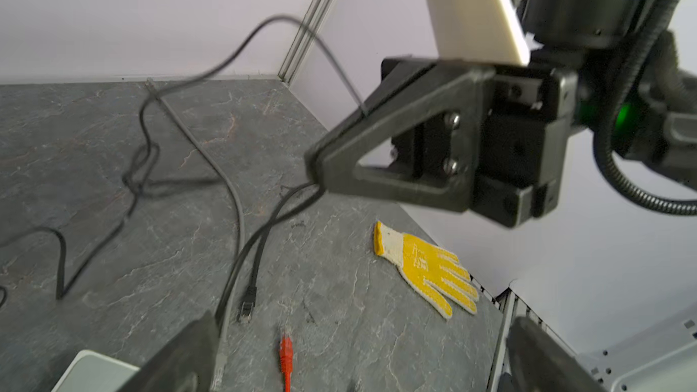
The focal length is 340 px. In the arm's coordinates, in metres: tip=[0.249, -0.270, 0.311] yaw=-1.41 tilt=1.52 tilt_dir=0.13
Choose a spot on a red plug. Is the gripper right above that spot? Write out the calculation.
Red plug: at (285, 342)
Spot straight below the gripper: below the picture
Gap right in the picture ≈ 0.072 m
Gap up in the picture ≈ 0.172 m
Picture right, in the arm's axes = (cos(yaw), sin(yaw)) = (cos(-1.41), sin(-1.41)) = (0.160, -0.987)
Picture up, in the arm's axes = (-sin(yaw), cos(yaw)) = (0.987, 0.160)
Move = gap right × picture right + gap up × picture up = 0.072 × (0.160, -0.987) + 0.172 × (0.987, 0.160) = (0.181, -0.044) m
Goal = tip + move = (0.249, -0.270) + (0.181, -0.044) = (0.430, -0.314) m
Length of the move = √(0.181² + (-0.044)²) = 0.186 m
Lined up (within 0.02 m)? 0.186 ≥ 0.02, so no
